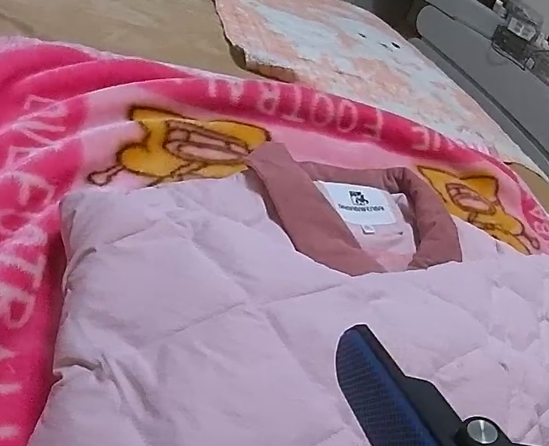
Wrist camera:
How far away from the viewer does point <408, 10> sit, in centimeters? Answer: 251.9
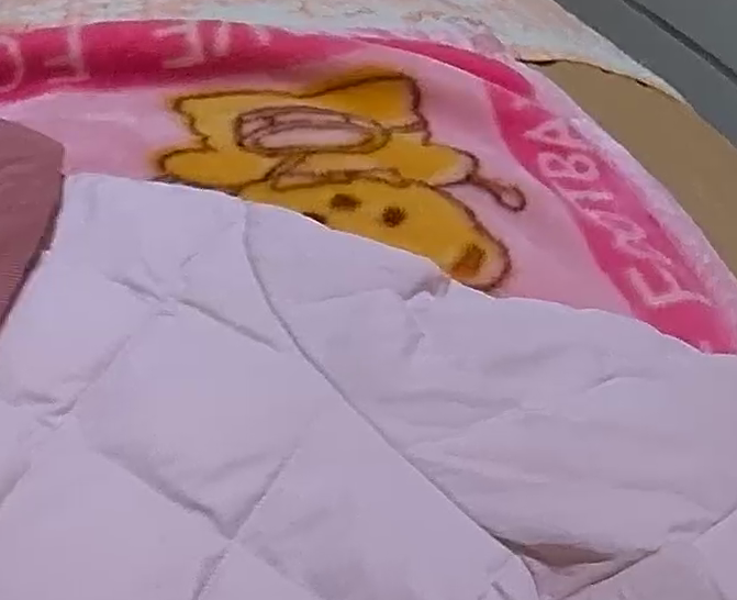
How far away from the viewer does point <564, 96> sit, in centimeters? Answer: 54.2
